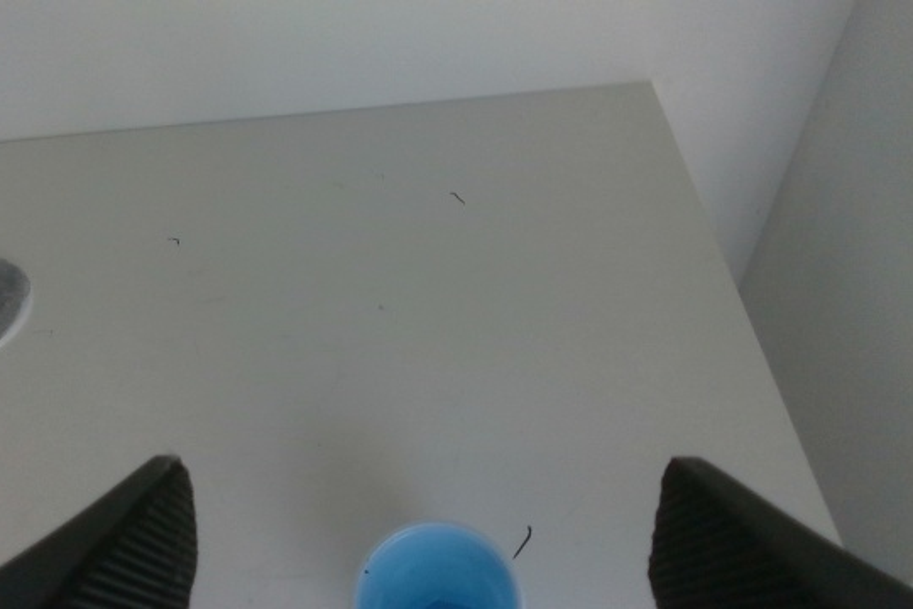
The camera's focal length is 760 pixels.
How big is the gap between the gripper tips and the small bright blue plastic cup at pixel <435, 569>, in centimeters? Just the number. 26.3
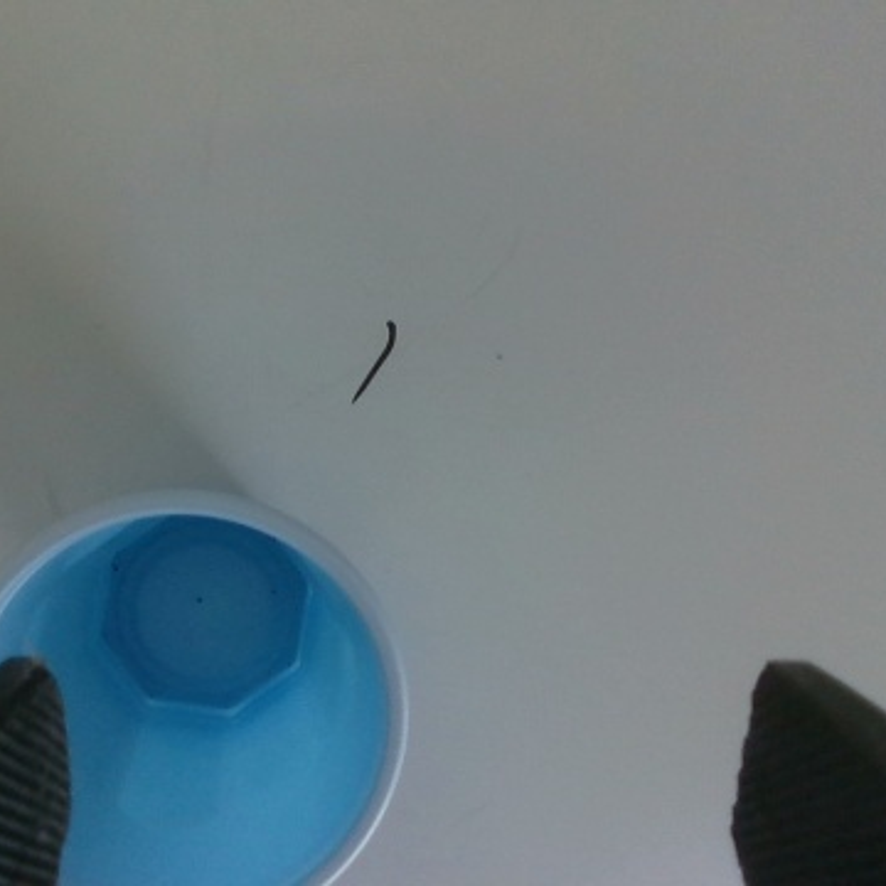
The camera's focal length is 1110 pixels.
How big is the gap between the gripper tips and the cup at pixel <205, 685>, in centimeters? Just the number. 13.9
